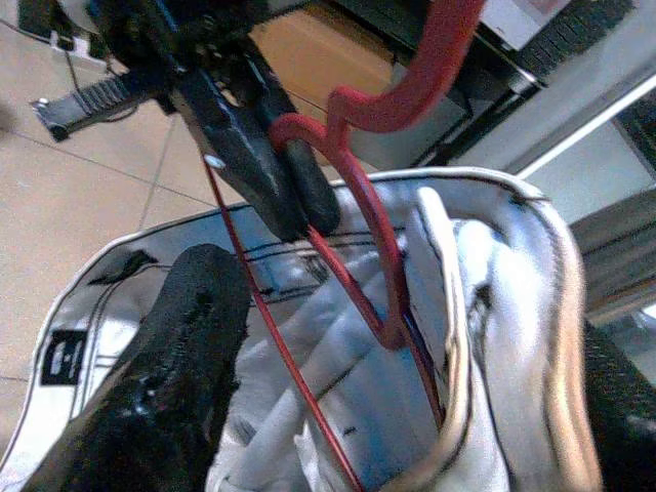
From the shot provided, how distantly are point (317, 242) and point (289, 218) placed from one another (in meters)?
0.014

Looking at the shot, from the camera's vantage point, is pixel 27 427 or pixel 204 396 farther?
pixel 27 427

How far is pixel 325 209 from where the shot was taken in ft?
0.487

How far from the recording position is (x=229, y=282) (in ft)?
0.290

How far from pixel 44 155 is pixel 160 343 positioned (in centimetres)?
106.6

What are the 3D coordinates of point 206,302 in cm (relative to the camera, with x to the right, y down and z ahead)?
(-2.1, 1.1, 7.5)

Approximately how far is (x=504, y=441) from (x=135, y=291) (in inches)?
10.20

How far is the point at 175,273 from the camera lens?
0.297 ft

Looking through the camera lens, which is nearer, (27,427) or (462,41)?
(462,41)

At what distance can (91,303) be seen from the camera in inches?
10.55

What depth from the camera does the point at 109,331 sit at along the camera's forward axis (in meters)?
0.269

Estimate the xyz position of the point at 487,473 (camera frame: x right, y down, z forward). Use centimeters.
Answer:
(2.5, 3.5, 6.2)

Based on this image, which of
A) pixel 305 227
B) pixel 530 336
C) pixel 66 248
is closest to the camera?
pixel 530 336

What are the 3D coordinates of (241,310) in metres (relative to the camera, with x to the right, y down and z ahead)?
(-0.018, 0.014, 0.088)

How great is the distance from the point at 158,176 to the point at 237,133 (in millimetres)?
952

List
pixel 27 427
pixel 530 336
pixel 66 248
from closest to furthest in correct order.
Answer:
pixel 530 336 < pixel 27 427 < pixel 66 248

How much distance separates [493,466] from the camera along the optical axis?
6.2 centimetres

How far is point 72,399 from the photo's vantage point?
24.5 cm

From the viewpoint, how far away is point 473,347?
6.8 cm

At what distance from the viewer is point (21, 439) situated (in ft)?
0.728

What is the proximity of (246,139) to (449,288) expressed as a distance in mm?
98

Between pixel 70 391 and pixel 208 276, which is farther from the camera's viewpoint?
pixel 70 391
